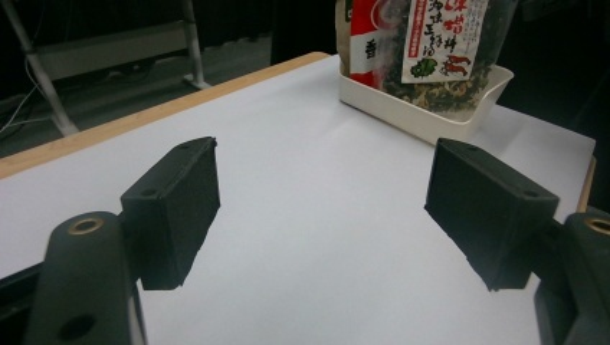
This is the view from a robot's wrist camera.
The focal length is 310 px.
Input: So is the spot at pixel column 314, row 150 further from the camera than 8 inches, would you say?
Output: yes
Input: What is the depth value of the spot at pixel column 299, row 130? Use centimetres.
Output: 47 centimetres
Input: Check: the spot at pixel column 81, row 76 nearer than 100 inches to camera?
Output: yes
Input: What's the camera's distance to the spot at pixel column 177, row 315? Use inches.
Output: 10 inches
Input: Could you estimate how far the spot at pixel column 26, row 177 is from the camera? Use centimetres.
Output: 35 centimetres
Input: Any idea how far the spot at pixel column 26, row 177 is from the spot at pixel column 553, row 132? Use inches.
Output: 30 inches
